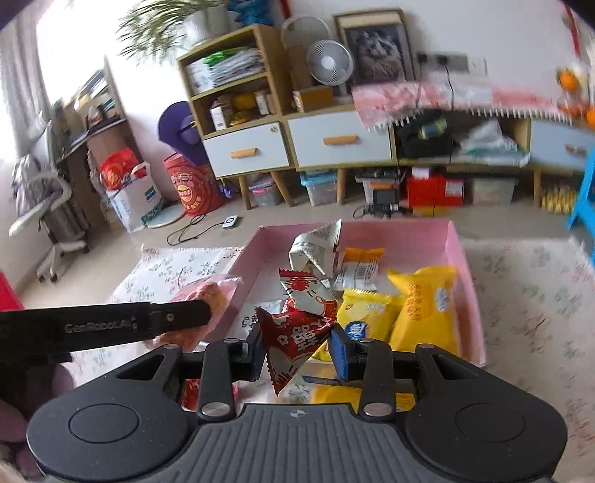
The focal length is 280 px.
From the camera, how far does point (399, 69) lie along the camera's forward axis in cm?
86.8

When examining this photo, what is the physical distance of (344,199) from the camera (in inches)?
45.03

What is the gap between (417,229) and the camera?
308 mm

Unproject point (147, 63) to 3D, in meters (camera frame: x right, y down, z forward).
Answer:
(-0.789, -1.039, 0.996)

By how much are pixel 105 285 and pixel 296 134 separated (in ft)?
3.75

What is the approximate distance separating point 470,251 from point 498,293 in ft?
0.25

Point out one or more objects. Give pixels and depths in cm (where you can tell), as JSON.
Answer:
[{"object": "red-and-white triangular snack packet", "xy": [296, 344], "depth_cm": 12.3}, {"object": "pink bar", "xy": [216, 294]}]

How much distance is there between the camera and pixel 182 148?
112.9 centimetres

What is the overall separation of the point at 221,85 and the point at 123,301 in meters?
0.90

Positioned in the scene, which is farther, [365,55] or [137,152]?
[137,152]

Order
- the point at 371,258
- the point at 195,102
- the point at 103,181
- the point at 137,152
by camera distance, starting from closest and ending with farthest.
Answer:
the point at 371,258 < the point at 195,102 < the point at 103,181 < the point at 137,152

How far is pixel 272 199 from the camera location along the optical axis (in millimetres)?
1231

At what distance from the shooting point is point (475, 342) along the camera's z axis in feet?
0.58

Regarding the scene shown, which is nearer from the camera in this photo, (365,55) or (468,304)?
(468,304)

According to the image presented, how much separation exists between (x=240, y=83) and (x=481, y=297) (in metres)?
1.02

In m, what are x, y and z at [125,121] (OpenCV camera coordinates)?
(-1.148, -0.933, 1.390)

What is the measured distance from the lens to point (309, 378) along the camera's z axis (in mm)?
207

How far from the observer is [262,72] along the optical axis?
817 mm
